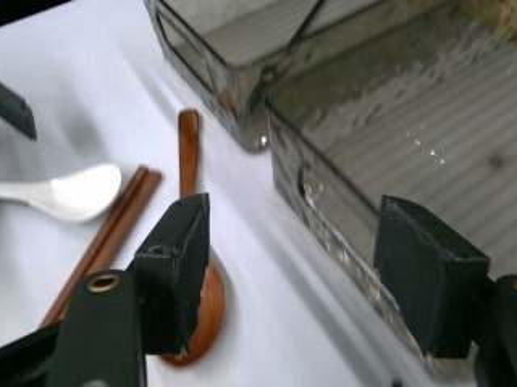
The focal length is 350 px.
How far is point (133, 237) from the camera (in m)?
0.224
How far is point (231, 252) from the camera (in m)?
0.213
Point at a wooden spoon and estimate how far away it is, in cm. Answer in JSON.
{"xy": [212, 308], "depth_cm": 18.3}
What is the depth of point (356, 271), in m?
0.183
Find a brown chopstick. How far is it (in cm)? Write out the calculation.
Location: (133, 199)
Edge pixels: (91, 244), (113, 258)
Size in pixels = sqrt((113 - 91)^2 + (258 - 244)^2) = 26 px
Real size: about 1.7 cm
Depth = focal length * real size / size in pixels = 350 * 1.7 / 26 = 22.9 cm
